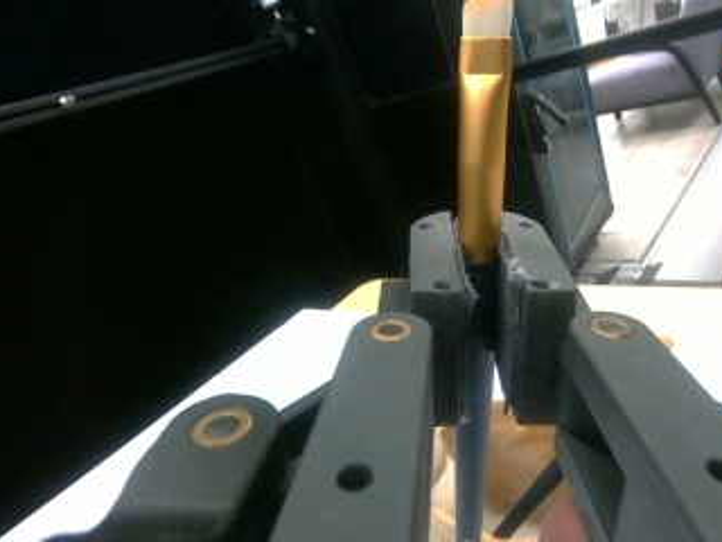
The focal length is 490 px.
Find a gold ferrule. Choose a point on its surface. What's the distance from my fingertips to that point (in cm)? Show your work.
Where the fingertips would meet: pixel (475, 299), depth ~ 11.2 cm
Gold ferrule: pixel (486, 50), depth ~ 9.8 cm
Ahead = object depth - fingertip depth = 9.8 - 11.2 = -1.4 cm
Right of the fingertips ~ 0.1 cm
Down from the fingertips ~ -5.1 cm
Total distance = sqrt(ahead**2 + right**2 + down**2) = sqrt((-1.4)**2 + 0.1**2 + (-5.1)**2) = 5.3 cm
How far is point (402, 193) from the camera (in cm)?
152.2
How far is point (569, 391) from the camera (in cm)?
7.9
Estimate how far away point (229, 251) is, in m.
1.257
